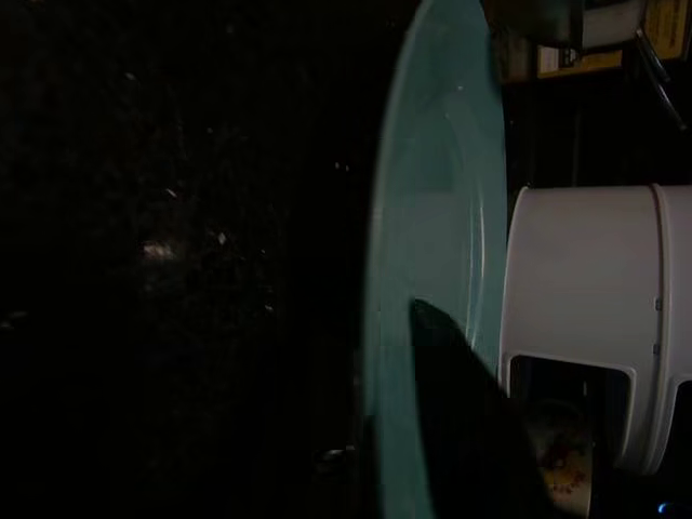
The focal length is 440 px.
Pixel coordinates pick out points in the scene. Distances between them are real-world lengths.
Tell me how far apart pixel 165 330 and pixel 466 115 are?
146mm

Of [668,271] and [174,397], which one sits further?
[668,271]

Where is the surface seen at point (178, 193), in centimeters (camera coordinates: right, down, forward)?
(-3.0, -1.0, 8.1)

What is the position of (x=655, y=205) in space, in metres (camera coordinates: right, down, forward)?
(0.193, -0.027, 0.272)

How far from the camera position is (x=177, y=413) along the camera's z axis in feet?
0.254

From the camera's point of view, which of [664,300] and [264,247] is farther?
[664,300]

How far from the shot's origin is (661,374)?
24.8cm

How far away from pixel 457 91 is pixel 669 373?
208 millimetres

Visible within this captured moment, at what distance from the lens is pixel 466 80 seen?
16.1cm

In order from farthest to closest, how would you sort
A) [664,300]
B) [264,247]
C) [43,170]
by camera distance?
1. [664,300]
2. [264,247]
3. [43,170]

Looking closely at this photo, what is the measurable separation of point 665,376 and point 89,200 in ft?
0.966

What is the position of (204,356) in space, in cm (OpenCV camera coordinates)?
(-2.6, 2.0, 8.1)

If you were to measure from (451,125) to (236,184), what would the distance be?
11.5 cm

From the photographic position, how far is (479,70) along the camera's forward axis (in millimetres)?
169

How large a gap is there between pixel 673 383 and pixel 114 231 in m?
0.293

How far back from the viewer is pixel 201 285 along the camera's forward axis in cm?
8.6

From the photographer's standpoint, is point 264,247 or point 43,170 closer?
point 43,170

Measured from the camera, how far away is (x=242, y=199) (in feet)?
0.290

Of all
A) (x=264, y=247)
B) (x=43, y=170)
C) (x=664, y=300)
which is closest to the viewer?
(x=43, y=170)

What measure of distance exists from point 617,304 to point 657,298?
0.020m

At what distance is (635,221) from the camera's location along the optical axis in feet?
0.878

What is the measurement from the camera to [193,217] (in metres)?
0.084

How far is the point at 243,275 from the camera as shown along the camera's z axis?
8.5 cm
